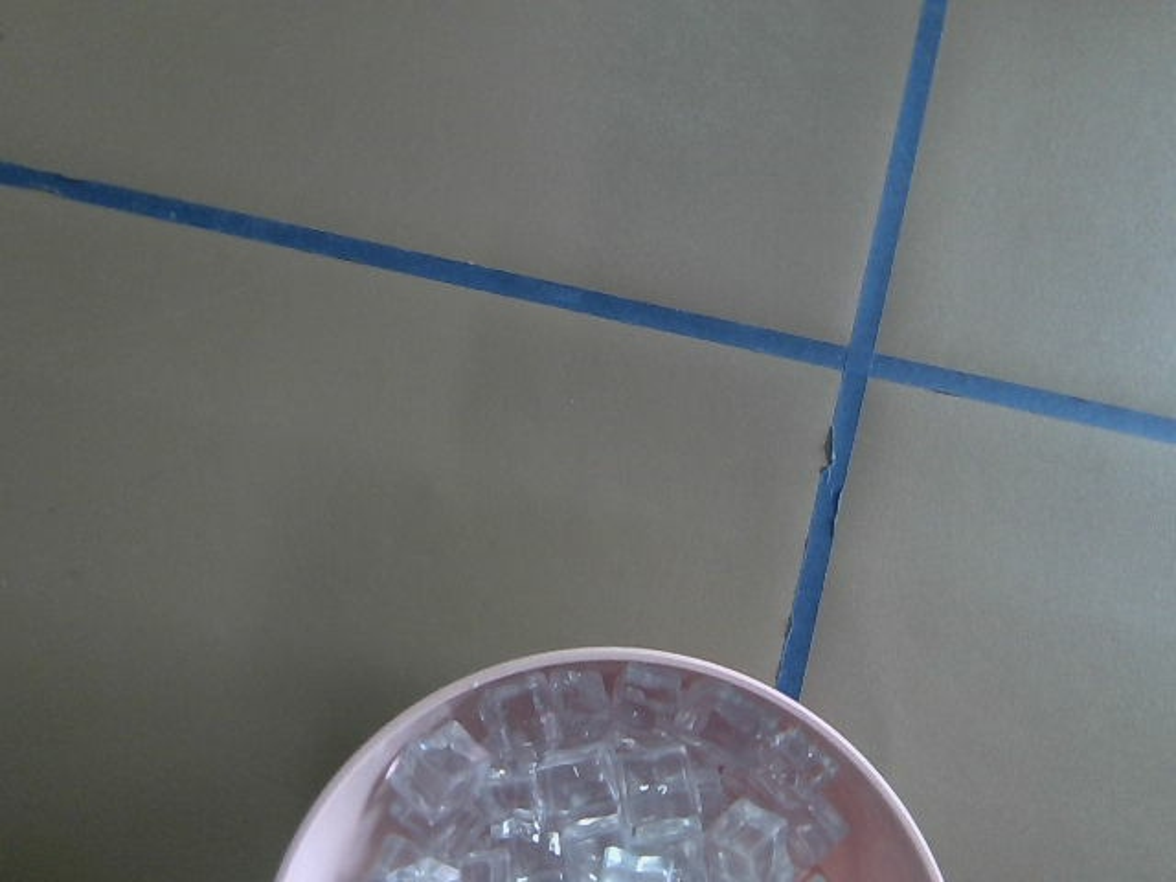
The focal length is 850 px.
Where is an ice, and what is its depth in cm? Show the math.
Location: (434, 776)
Edges: (393, 801), (480, 747)
Size in the image = √((480 - 393)² + (801 - 747)²) = 102 px
True size ≈ 3.5 cm
Depth = focal length × true size / size in the image = 850 × 3.5 / 102 = 29.2 cm
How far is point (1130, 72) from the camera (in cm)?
35.3
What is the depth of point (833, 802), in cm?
27.9
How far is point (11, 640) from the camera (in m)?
0.347
